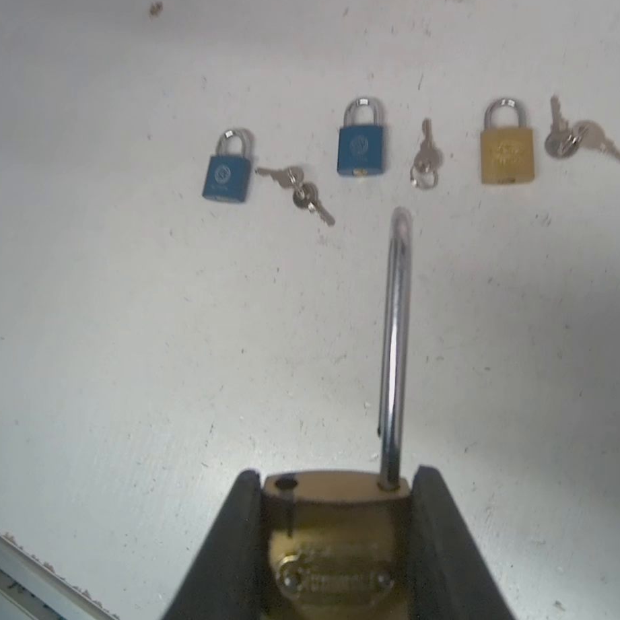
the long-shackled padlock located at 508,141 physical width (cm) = 2.5
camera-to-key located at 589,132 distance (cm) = 22.4
